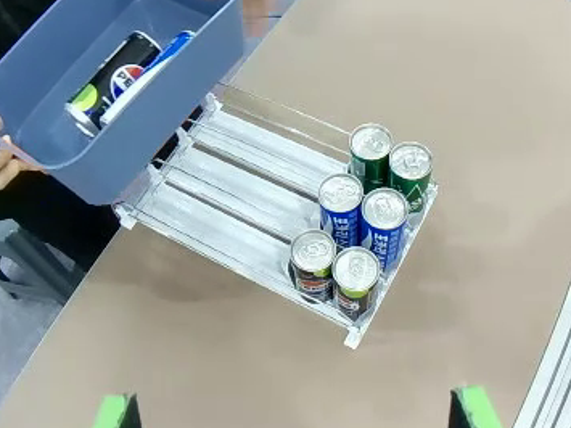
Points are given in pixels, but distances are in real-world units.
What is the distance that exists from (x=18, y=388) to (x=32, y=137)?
34.9 cm

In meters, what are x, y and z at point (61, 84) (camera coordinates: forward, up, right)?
(0.651, 0.156, -0.270)

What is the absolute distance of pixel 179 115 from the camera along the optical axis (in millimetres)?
618

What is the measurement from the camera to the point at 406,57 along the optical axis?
0.908m

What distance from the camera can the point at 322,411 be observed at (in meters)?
0.674

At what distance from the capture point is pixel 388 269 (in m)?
0.714

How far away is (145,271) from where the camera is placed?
78.2cm

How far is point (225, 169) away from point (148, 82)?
29.2cm

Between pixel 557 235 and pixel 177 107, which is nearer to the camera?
pixel 177 107

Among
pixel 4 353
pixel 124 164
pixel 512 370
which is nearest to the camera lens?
pixel 124 164

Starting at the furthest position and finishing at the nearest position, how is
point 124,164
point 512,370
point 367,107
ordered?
point 367,107, point 512,370, point 124,164

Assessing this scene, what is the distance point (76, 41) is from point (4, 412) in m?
0.504

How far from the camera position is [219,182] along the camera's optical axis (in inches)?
32.62

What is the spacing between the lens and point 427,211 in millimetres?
764

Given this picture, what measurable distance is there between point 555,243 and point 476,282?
0.433ft

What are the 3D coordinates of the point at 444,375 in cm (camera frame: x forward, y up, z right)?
(67.7, -19.9, 19.6)

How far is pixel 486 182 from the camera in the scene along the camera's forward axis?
79.1 cm

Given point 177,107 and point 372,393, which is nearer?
point 177,107

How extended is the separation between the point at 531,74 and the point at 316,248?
20.18 inches

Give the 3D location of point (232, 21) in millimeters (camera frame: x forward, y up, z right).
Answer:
(597, 206, -57)

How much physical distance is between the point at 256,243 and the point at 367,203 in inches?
7.90

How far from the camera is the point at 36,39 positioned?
1.957 feet

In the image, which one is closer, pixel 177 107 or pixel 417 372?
pixel 177 107
